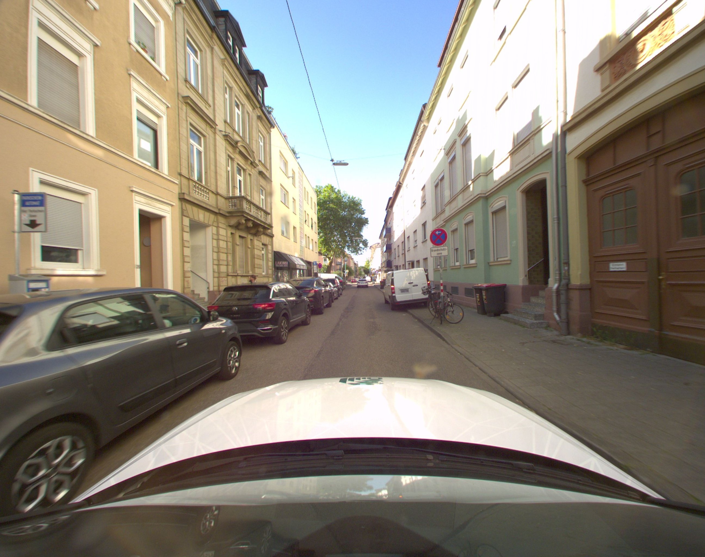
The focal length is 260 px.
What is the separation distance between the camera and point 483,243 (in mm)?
10056

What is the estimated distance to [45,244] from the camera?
18.7ft

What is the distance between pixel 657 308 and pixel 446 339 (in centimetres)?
362

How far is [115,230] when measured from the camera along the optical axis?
285 inches

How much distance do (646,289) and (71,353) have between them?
7.70m

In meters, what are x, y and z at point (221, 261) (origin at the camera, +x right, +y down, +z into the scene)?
(-6.33, -0.72, 12.31)

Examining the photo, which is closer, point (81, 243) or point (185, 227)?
point (81, 243)

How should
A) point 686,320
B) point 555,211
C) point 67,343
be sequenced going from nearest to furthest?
point 67,343 → point 686,320 → point 555,211

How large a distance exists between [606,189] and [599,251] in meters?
1.22

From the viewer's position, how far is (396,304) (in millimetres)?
12610

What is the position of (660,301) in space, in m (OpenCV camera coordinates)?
(5.09, 0.41, 4.42)

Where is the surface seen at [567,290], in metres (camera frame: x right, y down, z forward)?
(4.85, 0.31, 6.10)

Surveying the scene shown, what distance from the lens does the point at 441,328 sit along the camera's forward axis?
7327 millimetres

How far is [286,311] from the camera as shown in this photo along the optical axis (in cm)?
689

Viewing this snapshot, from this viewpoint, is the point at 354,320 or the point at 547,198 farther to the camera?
the point at 354,320

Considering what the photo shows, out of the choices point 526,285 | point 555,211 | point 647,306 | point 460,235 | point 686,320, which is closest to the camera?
point 686,320

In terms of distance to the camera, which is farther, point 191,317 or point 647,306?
point 647,306

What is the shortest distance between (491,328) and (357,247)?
56.7 m

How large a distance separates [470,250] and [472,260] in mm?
453

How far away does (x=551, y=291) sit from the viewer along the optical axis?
21.2ft

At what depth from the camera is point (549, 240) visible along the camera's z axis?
22.1 feet

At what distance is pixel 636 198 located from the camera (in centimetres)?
474

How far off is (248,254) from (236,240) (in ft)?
5.05
